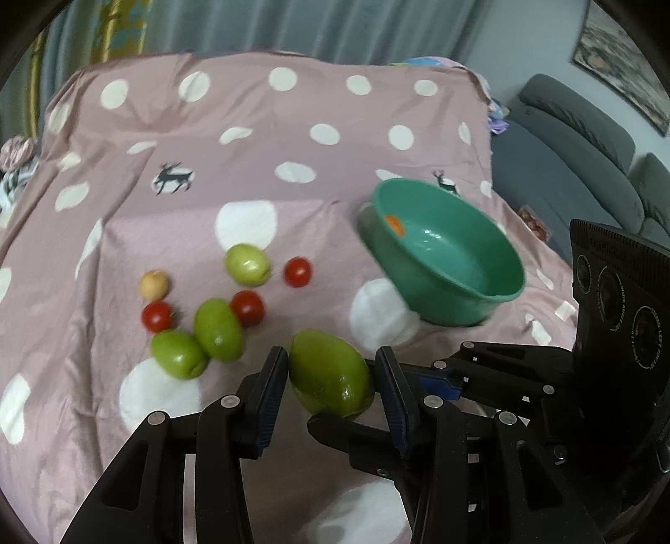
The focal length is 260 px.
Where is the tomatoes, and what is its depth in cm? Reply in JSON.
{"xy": [248, 308], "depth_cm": 19.4}
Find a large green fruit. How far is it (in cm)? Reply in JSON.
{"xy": [327, 383], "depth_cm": 10.4}
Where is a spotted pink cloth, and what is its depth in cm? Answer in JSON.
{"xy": [251, 147], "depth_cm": 40.8}
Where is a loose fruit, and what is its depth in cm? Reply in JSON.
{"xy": [218, 329], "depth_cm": 16.3}
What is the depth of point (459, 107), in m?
0.52
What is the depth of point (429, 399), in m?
0.08
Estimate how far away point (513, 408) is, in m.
0.10
